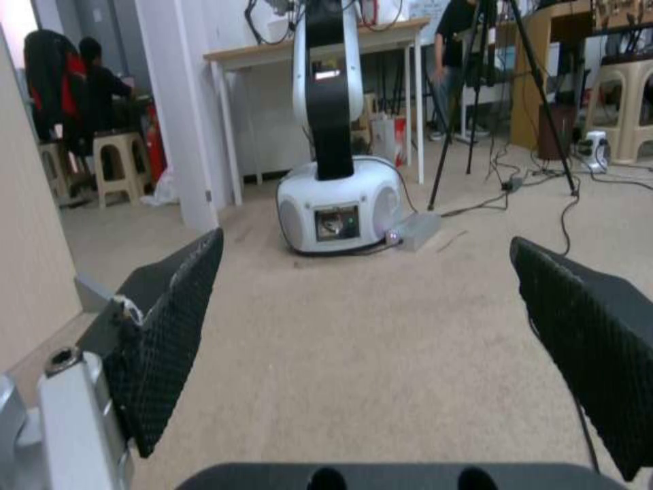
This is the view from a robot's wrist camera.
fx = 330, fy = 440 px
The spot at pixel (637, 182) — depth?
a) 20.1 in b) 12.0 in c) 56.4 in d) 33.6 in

c)

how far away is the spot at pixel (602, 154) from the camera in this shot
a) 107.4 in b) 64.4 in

b)

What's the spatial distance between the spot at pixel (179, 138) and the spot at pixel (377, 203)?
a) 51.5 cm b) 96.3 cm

b)

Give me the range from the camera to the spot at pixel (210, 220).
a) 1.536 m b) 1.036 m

a)

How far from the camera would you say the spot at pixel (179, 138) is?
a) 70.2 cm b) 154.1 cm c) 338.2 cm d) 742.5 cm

b)

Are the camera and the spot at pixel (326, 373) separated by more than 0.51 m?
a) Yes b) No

a)

